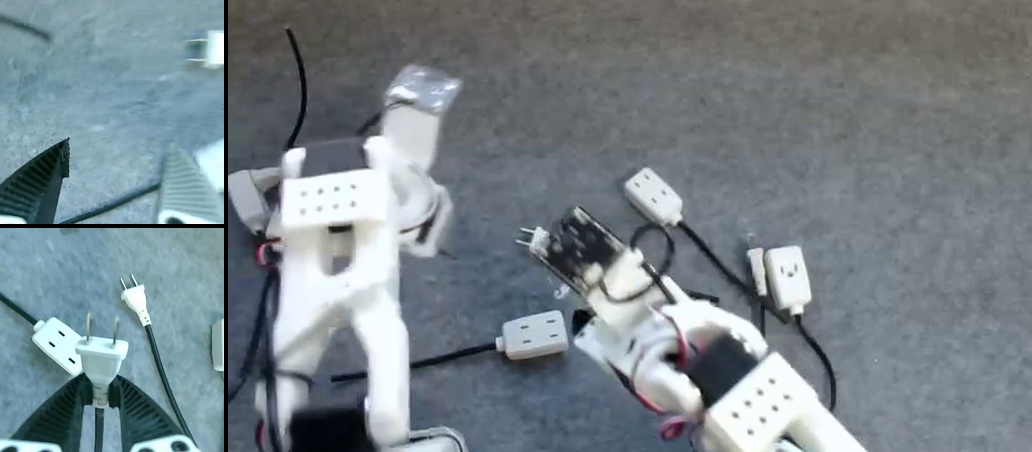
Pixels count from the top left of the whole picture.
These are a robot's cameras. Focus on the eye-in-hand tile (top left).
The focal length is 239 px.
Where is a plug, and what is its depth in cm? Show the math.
Position in the image: (221, 48)
Endpoints: (217, 30), (217, 67)
Apparent size = 67 - 30 = 37 px
Physical size ≈ 2.5 cm
Depth = focal length × physical size / apparent size = 239 × 2.5 / 37 = 16.1 cm
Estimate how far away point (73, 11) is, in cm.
17.3
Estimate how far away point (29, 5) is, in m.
0.176
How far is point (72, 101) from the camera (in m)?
0.193
